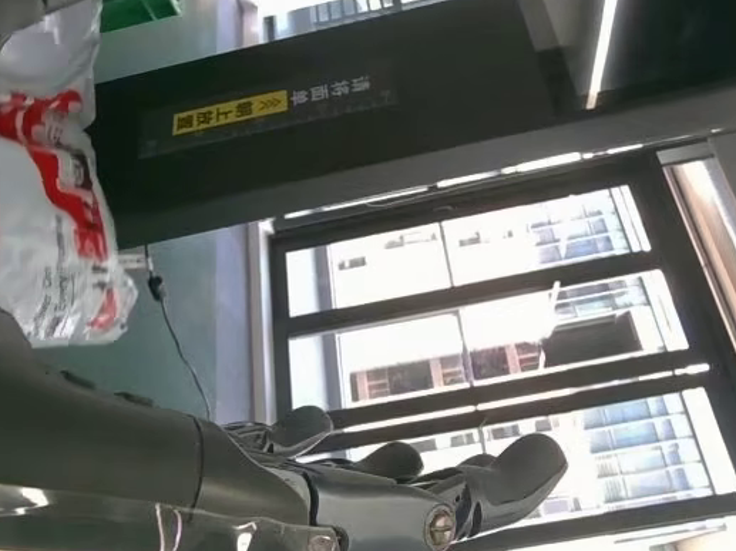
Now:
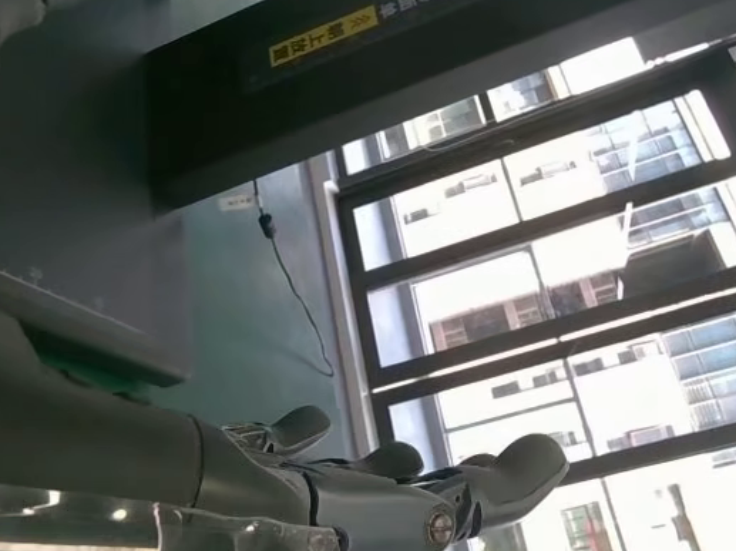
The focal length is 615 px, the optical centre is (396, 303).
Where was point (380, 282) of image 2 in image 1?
[304, 330]
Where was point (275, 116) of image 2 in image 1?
[167, 187]
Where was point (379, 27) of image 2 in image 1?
[287, 114]
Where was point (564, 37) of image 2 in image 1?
[463, 155]
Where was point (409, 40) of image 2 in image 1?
[314, 132]
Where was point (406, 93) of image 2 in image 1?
[303, 185]
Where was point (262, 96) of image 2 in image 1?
[158, 163]
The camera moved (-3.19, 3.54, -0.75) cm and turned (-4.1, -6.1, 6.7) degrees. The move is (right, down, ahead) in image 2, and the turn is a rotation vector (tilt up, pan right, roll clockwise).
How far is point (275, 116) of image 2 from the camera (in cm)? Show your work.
In image 1: (167, 187)
Lens distortion: small
With the camera's turn undone = (167, 187) rotated by (4.1, 6.1, -6.7) degrees = (222, 169)
Disparity in x = 222 - 275 = -53 px
Pixels from centre = 222 - 396 = -174 px
Depth = (focal length * move right - pixels from centre * move ahead) / disparity = (615 * (-3.19) - (-174) * (-0.75)) / (-53) = (-1961.85 - 130.5) / (-53) = -2092.35 / (-53) = 39.5 cm
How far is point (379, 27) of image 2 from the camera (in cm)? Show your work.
In image 1: (287, 114)
Lens distortion: small
With the camera's turn undone = (287, 114) rotated by (4.1, 6.1, -6.7) degrees = (328, 78)
Disparity in x = 328 - 379 = -51 px
Pixels from centre = 328 - 396 = -68 px
Depth = (focal length * move right - pixels from centre * move ahead) / disparity = (615 * (-3.19) - (-68) * (-0.75)) / (-51) = (-1961.85 - 51) / (-51) = -2012.85 / (-51) = 39.5 cm
